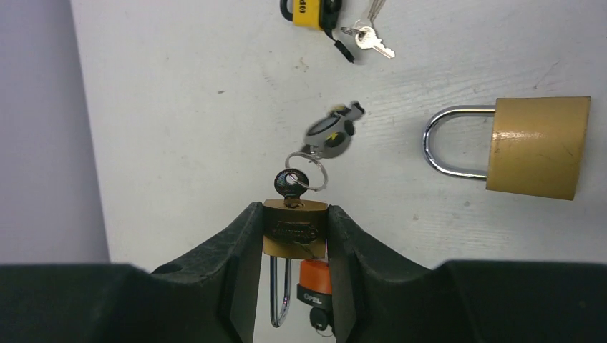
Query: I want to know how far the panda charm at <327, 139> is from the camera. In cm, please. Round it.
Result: 15
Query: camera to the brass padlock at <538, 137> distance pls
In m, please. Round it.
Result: 0.20
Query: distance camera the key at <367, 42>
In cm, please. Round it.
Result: 27
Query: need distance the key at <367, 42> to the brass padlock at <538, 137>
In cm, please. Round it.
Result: 15
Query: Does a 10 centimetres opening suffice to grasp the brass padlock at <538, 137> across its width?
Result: Yep
